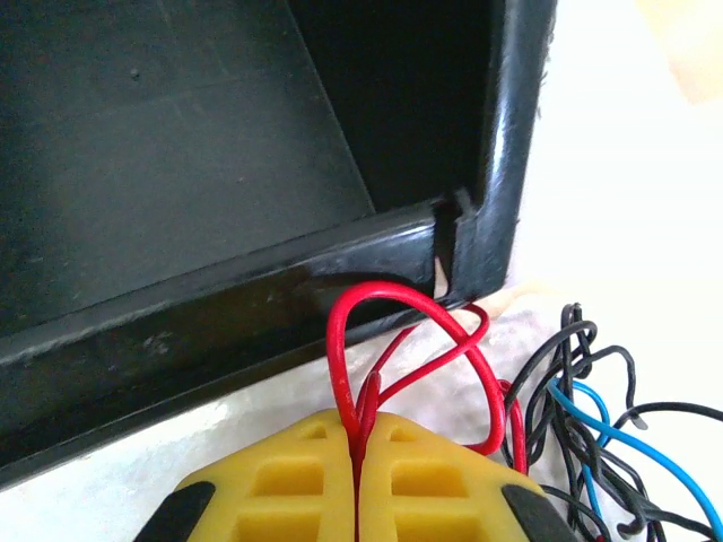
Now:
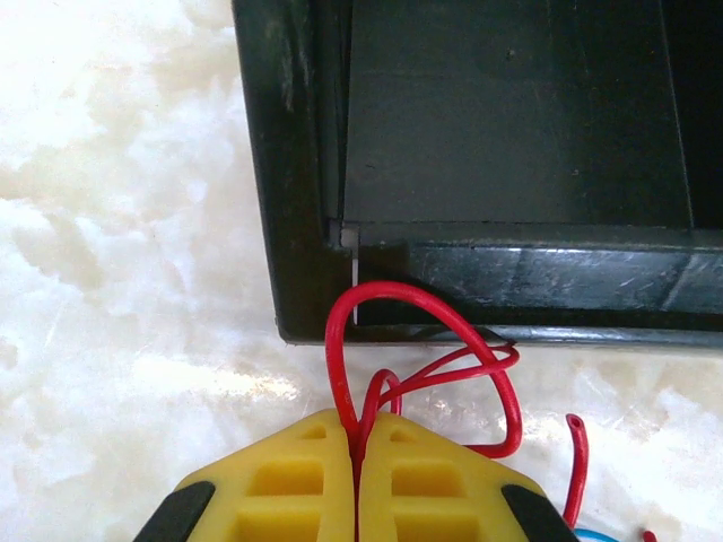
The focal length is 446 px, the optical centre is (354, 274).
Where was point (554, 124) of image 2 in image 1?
[204, 136]
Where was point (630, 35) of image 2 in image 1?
[258, 21]
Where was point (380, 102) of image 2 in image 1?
out of view
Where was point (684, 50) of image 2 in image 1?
[306, 26]
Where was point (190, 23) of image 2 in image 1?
out of view
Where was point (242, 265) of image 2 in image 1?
out of view
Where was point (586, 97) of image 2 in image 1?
[231, 97]
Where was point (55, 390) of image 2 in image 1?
out of view
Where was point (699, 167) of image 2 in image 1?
[353, 138]
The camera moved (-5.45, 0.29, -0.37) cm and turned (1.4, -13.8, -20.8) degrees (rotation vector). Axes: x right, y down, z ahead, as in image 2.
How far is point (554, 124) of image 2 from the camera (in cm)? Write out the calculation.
In image 1: (204, 136)
Lens distortion: small
With the camera's turn undone = (204, 136) rotated by (-1.4, 13.8, 20.8) degrees = (368, 129)
Shift in x = 368 − 554 = -186 px
Pixels from centre = 368 − 354 = 14 px
Depth = (focal length × move right − pixels from centre × move ahead) ÷ shift = (446 × (-5.45) − 14 × (-0.37)) ÷ (-186) = (-2430.7 − (-5.18)) ÷ (-186) = -2425.52 ÷ (-186) = 13.0 cm
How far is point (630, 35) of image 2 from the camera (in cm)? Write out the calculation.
In image 1: (258, 21)
Lens distortion: small
With the camera's turn undone = (258, 21) rotated by (-1.4, 13.8, 20.8) degrees = (458, 36)
Shift in x = 458 − 630 = -172 px
Pixels from centre = 458 − 354 = 104 px
Depth = (focal length × move right − pixels from centre × move ahead) ÷ shift = (446 × (-5.45) − 104 × (-0.37)) ÷ (-172) = (-2430.7 − (-38.48)) ÷ (-172) = -2392.22 ÷ (-172) = 13.9 cm
